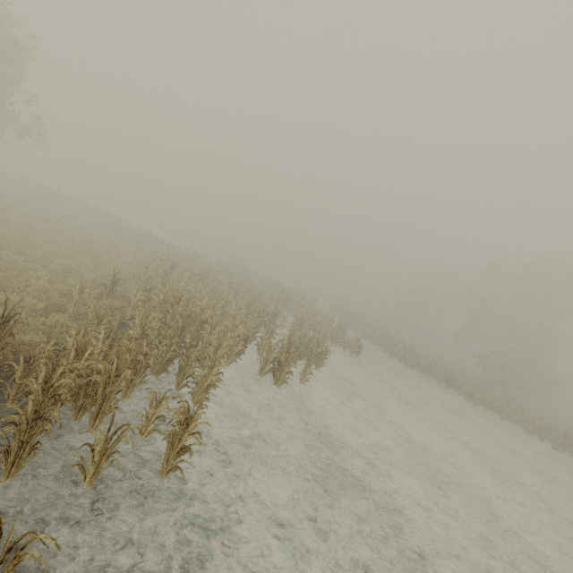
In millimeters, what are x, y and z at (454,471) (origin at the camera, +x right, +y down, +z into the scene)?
(6931, 7633, 11828)

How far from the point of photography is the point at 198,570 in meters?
4.53

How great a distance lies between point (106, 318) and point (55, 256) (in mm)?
9013

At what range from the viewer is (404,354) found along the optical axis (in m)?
28.8

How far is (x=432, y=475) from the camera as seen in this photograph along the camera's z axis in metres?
10.7

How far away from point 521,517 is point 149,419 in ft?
44.7

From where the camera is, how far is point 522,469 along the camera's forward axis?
15.3 meters

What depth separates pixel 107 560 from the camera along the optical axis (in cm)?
413

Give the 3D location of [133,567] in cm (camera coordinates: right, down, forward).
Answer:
(-224, 411, 420)

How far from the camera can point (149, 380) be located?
8508 millimetres

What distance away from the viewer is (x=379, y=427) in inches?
502

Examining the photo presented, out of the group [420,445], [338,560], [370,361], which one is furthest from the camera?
[370,361]

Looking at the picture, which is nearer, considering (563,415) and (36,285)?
(36,285)

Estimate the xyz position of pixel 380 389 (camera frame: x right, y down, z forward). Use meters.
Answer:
(6.00, 6.51, 18.20)

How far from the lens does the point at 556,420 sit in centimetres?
3397

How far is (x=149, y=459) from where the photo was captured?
6016 mm

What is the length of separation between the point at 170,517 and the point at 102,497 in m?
1.21

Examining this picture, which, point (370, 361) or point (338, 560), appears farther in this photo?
point (370, 361)

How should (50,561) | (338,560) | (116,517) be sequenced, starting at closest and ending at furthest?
(50,561) → (116,517) → (338,560)

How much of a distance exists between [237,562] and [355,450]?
6.22m

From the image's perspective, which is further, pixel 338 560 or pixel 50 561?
pixel 338 560
